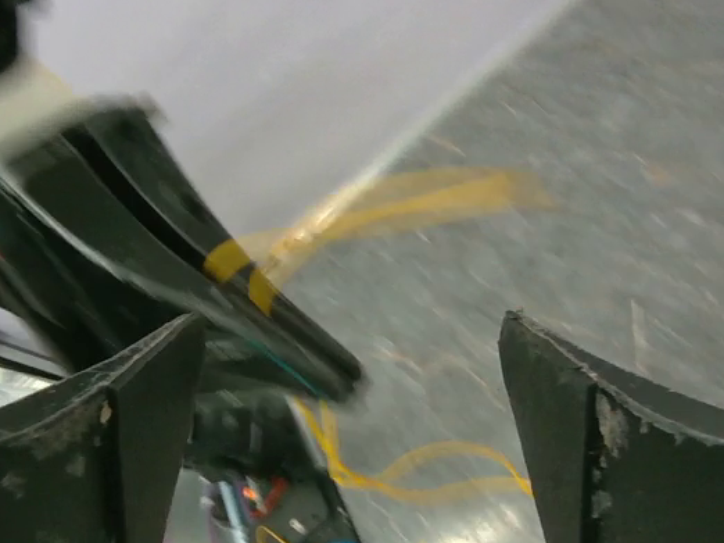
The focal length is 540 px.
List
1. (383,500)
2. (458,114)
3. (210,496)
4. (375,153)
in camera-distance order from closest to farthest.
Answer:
(383,500) < (210,496) < (458,114) < (375,153)

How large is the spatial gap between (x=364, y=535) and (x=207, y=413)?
0.616 feet

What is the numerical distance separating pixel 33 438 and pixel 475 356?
0.491 meters

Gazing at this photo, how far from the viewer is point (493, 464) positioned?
1.578ft

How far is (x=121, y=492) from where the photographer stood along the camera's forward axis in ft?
0.324

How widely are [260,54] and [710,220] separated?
49.9cm

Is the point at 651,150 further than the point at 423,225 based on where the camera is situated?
No

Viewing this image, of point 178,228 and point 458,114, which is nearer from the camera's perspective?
point 178,228

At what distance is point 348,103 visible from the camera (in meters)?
0.718

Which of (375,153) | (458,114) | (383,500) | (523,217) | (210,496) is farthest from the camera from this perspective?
(375,153)

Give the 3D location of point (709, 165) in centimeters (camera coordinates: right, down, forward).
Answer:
(32.2, -9.8, 49.8)

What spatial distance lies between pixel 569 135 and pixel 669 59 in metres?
0.127

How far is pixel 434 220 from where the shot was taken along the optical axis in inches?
24.98

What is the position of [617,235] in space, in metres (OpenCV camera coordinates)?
(0.243, -0.034, 0.513)

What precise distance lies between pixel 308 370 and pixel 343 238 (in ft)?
1.749

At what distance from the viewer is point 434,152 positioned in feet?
2.241

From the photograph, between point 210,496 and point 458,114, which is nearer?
point 210,496

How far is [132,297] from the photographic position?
0.593 feet

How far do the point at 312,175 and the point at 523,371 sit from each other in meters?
0.666

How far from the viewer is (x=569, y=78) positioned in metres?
0.625

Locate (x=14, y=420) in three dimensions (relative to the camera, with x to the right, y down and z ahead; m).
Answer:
(-0.052, 0.022, 0.081)

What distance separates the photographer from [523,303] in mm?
533

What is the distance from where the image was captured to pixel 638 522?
8.0 centimetres
